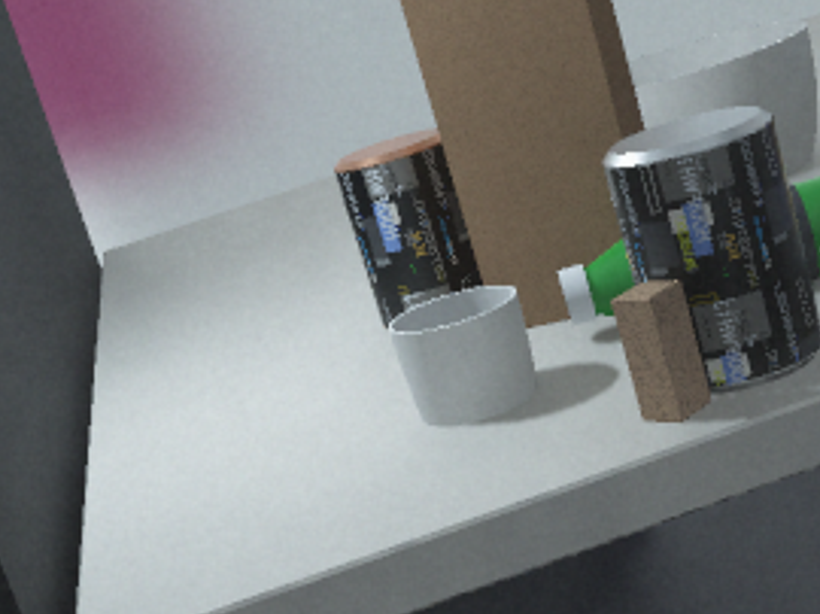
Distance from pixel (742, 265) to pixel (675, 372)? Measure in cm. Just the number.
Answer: 5.2
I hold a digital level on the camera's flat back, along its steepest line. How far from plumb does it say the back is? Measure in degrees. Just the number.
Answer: 13
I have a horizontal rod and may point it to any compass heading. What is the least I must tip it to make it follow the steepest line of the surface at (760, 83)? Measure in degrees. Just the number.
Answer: 87
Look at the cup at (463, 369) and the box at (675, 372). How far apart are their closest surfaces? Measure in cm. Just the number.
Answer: 8.4
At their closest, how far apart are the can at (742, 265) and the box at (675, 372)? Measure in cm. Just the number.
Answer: 0.4
